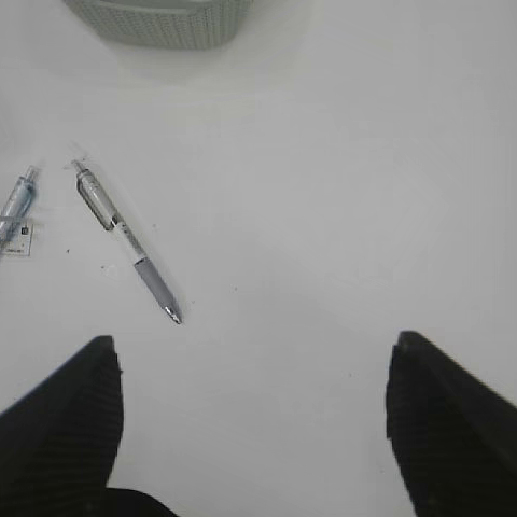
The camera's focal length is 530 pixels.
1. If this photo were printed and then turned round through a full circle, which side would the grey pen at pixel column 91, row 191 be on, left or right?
Left
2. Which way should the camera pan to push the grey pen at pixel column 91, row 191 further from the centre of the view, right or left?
Right
